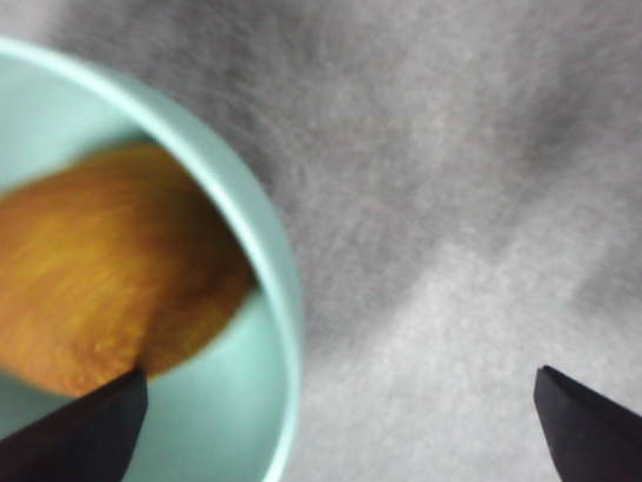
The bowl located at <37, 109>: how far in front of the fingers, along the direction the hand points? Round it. 0.02 metres more.
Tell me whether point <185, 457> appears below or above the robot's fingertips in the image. In the image, point <185, 457> is below the robot's fingertips.
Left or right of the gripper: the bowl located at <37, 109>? Left, no doubt.
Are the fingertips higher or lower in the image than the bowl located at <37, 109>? The fingertips are lower in the image.
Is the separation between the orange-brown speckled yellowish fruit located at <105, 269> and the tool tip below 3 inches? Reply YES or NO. YES
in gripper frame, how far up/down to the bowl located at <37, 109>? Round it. It's 0.06 metres up.
